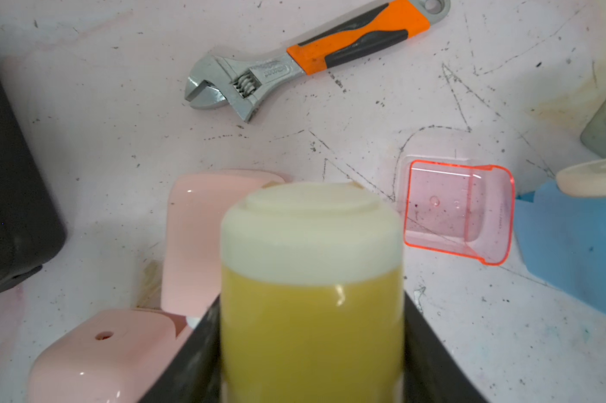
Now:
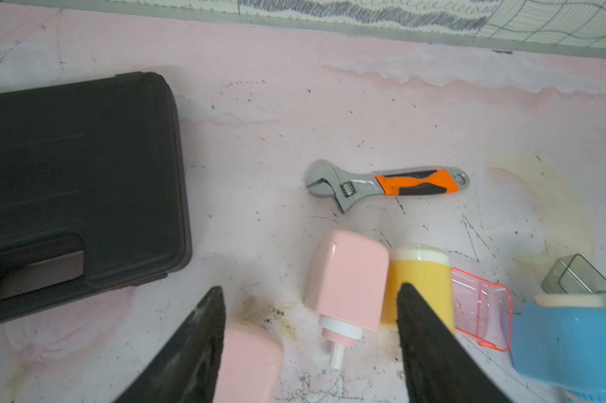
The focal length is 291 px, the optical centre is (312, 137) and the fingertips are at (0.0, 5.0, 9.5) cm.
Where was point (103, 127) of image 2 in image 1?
out of view
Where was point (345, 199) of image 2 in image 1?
[242, 102]
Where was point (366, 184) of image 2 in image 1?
[275, 67]
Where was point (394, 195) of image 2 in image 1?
[322, 70]
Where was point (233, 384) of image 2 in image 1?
out of view
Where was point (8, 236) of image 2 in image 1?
out of view
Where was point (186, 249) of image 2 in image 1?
[27, 242]
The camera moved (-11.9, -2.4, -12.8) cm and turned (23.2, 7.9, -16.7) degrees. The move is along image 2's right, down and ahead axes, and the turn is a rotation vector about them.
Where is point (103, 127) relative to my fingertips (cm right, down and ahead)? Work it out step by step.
Same point in image 1: out of view, so can't triangulate
Depth ≈ 26.9 cm
Right of the camera = (x - centre x) * depth / focal length = (103 - 312) * 26.9 / 291 = -19.3 cm
Down from the camera = (y - centre y) * depth / focal length = (127 - 137) * 26.9 / 291 = -0.9 cm
From the fingertips = (right, down, depth) - fingertips = (-19.3, -0.9, 26.9) - (0.0, 5.0, 9.5) = (-19.3, -5.9, 17.4) cm
Between the fingers? no
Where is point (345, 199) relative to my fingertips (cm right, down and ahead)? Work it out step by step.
Same point in image 1: (242, 102)
Lens distortion: small
Without the rotation = (242, 102) rotated by (-23.2, -7.9, 16.7) degrees = (192, 195)
Disparity in x = 192 - 345 = -153 px
Pixels from centre = 192 - 312 = -120 px
Depth = (focal length * move right - pixels from centre * move ahead) / disparity = (291 * (-11.9) - (-120) * (-12.8)) / (-153) = (-3462.9 - 1536) / (-153) = -4998.9 / (-153) = 32.7 cm
Right of the camera ≈ 3.7 cm
Down from the camera ≈ 6.6 cm
From the fingertips = (right, down, depth) - fingertips = (3.7, 6.6, 32.7) - (0.0, 5.0, 9.5) = (3.7, 1.6, 23.2) cm
Between the fingers? no
